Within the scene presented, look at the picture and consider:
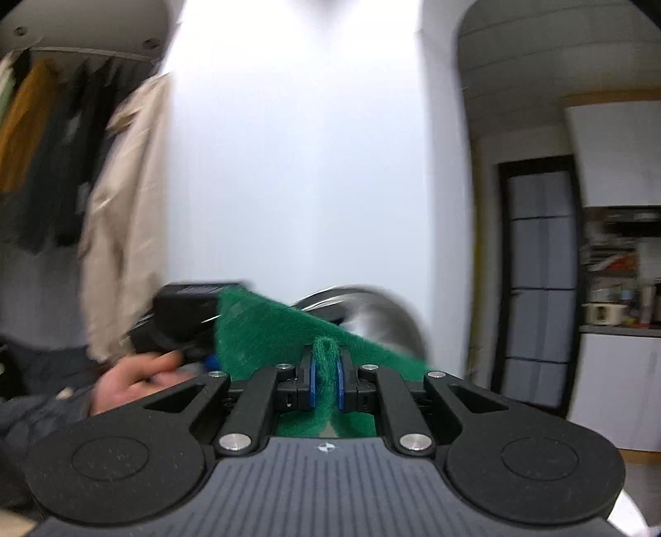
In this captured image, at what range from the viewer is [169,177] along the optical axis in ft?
2.376

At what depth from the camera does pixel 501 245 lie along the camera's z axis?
6.700ft

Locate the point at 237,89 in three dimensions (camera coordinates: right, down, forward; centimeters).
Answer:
(-28.6, -61.2, 81.5)

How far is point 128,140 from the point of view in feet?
1.601

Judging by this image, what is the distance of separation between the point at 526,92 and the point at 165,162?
211.9 cm

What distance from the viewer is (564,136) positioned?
1601 mm

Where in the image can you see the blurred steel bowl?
(376,314)

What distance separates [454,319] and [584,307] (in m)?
1.595

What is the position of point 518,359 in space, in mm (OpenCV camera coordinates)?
(1427, 586, 1919)

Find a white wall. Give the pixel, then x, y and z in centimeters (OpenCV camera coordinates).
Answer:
[298,165], at (-9.7, -38.7, 98.2)

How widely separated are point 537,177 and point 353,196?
1.864 metres

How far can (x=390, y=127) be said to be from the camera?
0.788m

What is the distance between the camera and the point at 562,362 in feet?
5.399

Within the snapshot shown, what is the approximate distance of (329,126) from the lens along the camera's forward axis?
3.190 feet

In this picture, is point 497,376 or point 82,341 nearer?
point 82,341

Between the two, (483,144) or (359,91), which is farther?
(483,144)

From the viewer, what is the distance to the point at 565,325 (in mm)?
1659

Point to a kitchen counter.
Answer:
(620,331)

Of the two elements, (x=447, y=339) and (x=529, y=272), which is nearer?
(x=447, y=339)

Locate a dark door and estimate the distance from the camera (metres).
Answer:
[537,281], 1.850 metres

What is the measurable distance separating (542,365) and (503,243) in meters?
0.961
